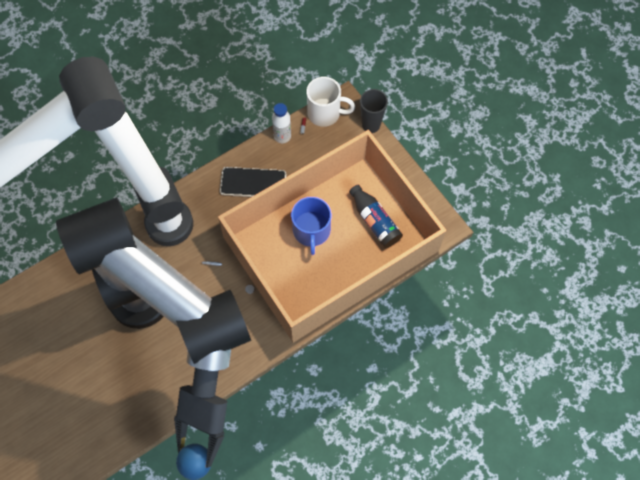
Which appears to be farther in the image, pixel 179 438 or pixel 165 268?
pixel 179 438

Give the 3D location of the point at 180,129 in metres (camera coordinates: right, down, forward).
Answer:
(-0.494, -0.391, 2.906)

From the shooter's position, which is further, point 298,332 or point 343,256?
point 343,256

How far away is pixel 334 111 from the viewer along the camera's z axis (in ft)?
6.493

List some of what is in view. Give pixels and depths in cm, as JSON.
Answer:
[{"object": "bottle", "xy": [281, 123], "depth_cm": 192.4}, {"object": "ball", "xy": [192, 461], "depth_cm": 152.8}]

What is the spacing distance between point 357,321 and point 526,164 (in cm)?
82.5

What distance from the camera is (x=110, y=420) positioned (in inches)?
68.84

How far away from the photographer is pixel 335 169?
1940mm

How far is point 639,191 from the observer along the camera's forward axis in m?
2.818

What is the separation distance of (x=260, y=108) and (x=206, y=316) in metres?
1.589

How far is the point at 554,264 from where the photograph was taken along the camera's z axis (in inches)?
106.86

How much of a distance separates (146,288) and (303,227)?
1.796 ft

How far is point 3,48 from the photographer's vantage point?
9.957ft

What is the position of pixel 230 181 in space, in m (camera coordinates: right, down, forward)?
(-0.213, -0.139, 1.958)

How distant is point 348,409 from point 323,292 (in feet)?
2.582

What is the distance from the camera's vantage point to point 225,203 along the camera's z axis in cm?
194.5

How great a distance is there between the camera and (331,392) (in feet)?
8.361

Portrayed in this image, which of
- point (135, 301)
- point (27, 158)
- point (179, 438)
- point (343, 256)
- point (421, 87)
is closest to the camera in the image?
point (27, 158)
